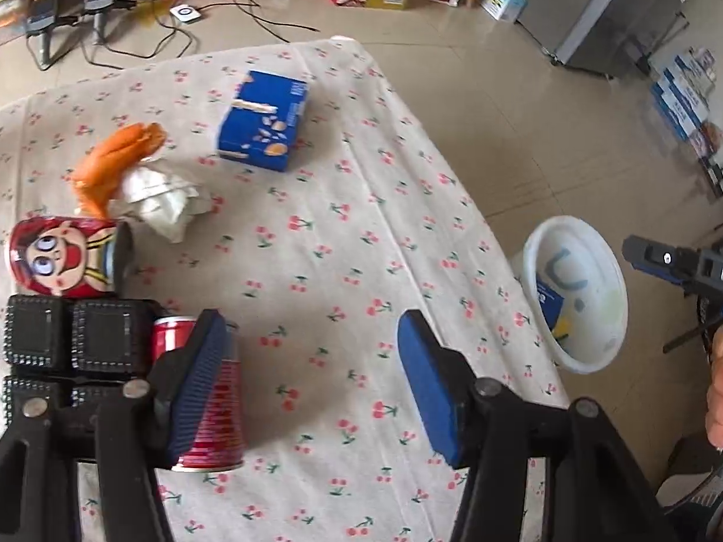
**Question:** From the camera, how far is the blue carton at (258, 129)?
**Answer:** around 28.1 centimetres

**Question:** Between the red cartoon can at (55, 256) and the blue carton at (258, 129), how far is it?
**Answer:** around 18.0 centimetres

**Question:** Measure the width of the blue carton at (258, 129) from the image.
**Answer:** around 5.9 centimetres

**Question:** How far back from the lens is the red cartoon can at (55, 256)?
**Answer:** around 18.3 centimetres

